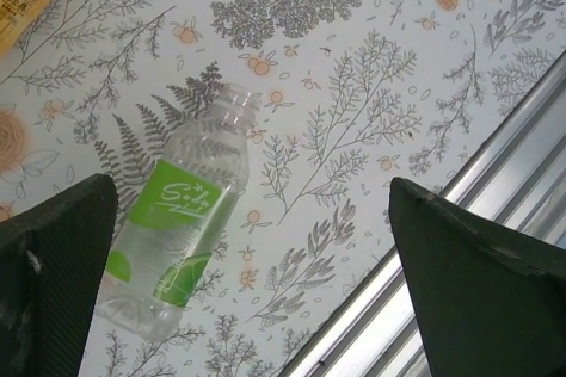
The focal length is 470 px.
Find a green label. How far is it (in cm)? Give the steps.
Pixel: (177, 199)
Edges: (144, 188), (204, 218)
Apparent size = sqrt((204 - 144)**2 + (218 - 188)**2) = 67 px
Real size ~ 3.9 cm
Depth = focal length * real size / apparent size = 470 * 3.9 / 67 = 27.4 cm
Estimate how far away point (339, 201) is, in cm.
34.3
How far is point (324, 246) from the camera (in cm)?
33.8
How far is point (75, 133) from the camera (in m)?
0.329
